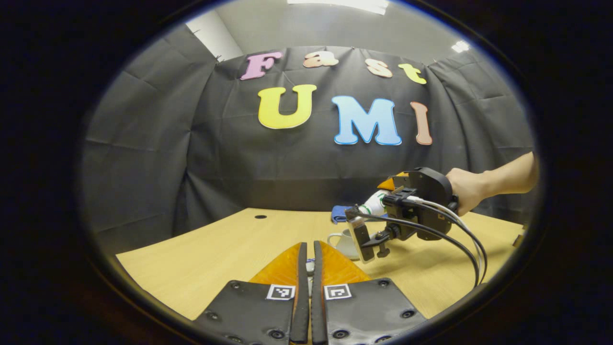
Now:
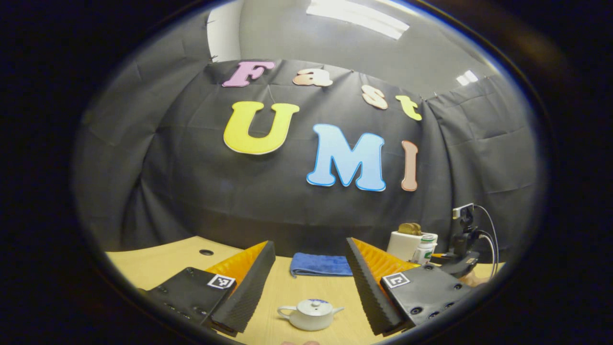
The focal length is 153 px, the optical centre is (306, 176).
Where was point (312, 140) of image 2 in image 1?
[333, 110]
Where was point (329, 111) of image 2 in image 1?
[342, 85]
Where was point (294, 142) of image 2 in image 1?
[318, 113]
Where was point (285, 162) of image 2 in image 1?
[314, 130]
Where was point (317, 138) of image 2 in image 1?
[337, 107]
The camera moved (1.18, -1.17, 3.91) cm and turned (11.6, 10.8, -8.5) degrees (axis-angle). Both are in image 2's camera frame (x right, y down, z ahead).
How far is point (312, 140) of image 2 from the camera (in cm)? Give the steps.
Match in image 1: (333, 110)
Lens distortion: too large to triangulate
Depth by eye ~ 61.5 cm
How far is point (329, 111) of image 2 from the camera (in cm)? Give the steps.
Match in image 1: (342, 85)
Lens distortion: too large to triangulate
Depth by eye ~ 65.8 cm
